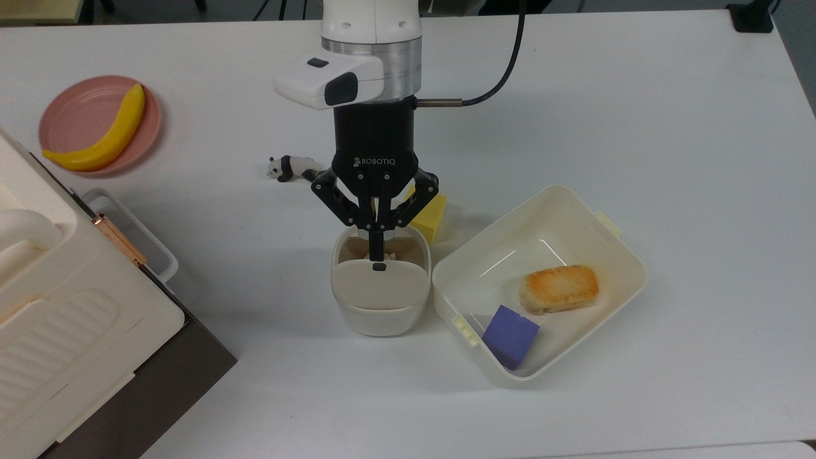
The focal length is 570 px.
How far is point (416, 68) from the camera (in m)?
0.49
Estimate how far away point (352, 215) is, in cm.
57.2
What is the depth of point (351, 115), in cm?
50.0
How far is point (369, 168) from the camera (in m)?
0.55
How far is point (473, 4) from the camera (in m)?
0.55
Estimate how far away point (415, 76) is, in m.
0.49
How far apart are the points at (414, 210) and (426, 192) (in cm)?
2.2
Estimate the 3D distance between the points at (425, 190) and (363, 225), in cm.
7.4
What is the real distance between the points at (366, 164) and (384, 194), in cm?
3.4
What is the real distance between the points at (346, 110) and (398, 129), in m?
0.05
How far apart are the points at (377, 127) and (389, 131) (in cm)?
1.1
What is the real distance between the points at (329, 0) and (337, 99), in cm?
8.2
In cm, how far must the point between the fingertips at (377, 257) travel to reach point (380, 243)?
2.7
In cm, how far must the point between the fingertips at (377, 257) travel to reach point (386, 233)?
3.6
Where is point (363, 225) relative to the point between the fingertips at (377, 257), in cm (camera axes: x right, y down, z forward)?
-1.2, -3.4, -3.2
